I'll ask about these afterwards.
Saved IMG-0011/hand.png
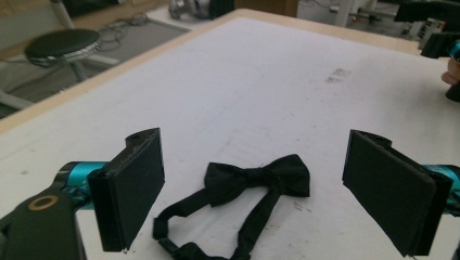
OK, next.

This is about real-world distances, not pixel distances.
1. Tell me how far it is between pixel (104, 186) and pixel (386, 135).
30.0 centimetres
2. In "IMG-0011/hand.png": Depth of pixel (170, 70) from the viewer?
39.6 centimetres
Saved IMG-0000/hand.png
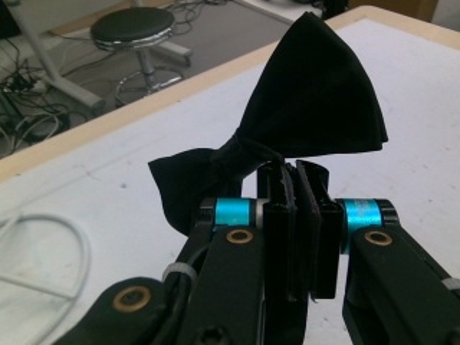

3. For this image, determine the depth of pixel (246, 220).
8.5 centimetres
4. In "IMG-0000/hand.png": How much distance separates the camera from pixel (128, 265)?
26.9 centimetres
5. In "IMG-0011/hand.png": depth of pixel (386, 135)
27.1 centimetres
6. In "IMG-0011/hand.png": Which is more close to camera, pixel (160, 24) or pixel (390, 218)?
pixel (390, 218)
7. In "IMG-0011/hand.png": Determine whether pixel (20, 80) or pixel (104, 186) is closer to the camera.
pixel (104, 186)
